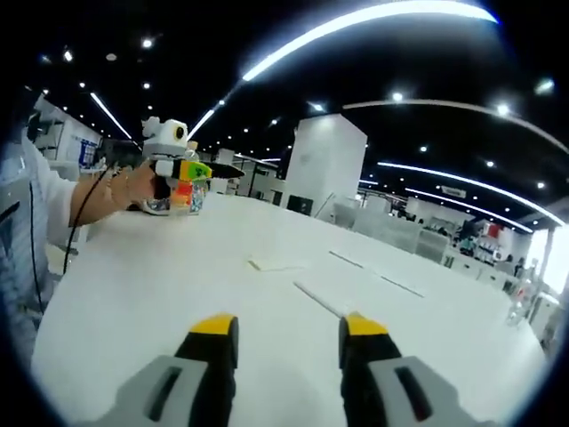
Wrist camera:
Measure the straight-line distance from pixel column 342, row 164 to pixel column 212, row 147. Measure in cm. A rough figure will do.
413 centimetres.
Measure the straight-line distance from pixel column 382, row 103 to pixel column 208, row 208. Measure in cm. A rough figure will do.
279 centimetres.
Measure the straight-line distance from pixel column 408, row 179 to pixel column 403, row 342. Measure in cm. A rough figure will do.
577 centimetres.
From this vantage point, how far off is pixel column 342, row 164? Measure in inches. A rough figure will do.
118 inches.
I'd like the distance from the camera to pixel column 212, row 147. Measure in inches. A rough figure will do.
202 inches.
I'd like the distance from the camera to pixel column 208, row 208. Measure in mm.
742 millimetres.
